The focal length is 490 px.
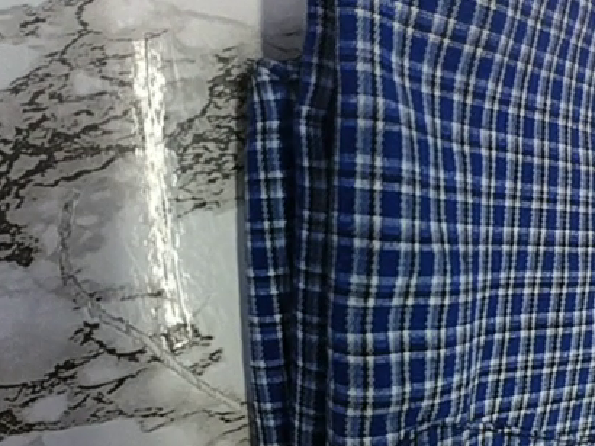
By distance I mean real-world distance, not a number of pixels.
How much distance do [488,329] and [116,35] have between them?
0.317 ft

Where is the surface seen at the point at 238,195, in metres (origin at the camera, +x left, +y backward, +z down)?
(0.012, -0.098, -0.006)

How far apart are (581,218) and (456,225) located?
0.040 meters

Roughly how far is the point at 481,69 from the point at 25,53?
0.090 m

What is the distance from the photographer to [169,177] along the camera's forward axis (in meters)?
0.092

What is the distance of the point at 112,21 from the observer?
0.086 meters

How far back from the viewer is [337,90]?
8.0cm

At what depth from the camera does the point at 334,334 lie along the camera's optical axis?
3.26 inches

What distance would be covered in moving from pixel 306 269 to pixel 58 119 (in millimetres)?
55

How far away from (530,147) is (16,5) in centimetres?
11.1

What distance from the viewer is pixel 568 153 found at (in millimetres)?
102

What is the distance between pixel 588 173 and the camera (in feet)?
0.342

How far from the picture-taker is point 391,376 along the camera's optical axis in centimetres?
8.3

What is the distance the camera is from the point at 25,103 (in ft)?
0.265

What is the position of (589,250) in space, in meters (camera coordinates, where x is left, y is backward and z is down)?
(-0.071, -0.105, 0.007)

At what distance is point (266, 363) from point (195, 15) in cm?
7.2

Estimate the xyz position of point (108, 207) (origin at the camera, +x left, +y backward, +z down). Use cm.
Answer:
(3.6, -8.8, -0.3)

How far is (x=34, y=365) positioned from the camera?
0.082m
